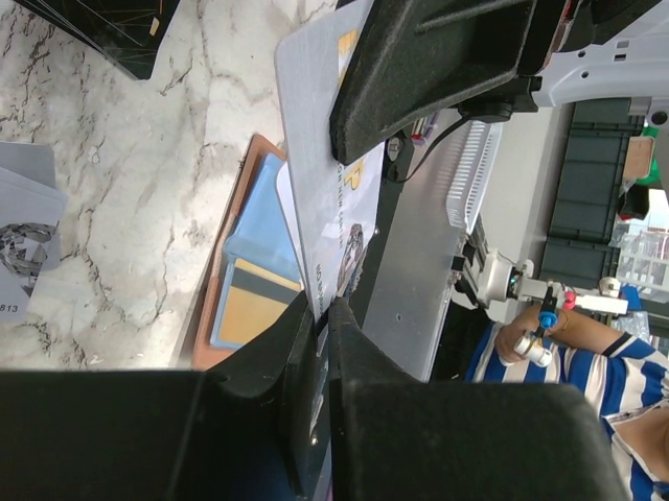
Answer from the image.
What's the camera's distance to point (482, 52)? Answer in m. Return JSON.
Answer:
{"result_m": 0.132}
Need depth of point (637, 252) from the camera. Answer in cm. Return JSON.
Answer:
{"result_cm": 213.1}
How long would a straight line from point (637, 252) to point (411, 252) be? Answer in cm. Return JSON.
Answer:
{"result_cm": 210.9}
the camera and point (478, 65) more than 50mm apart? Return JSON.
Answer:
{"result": true}
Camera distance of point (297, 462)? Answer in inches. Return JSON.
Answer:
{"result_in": 3.8}
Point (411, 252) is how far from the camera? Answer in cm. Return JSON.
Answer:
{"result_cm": 61.6}
